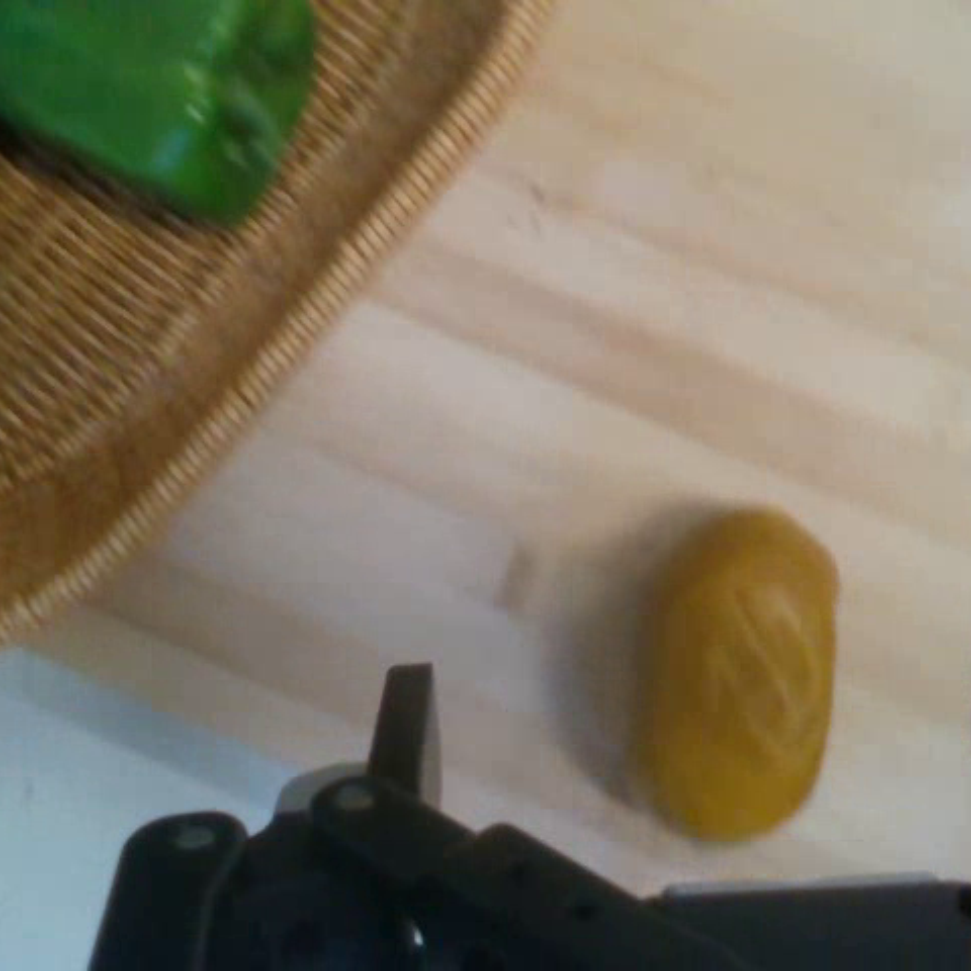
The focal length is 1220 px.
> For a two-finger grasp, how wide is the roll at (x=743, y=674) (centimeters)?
Around 4.9 cm, I'd say.
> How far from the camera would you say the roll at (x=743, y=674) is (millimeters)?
Around 301 mm.
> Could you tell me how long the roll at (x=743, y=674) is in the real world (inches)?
3.4 in.
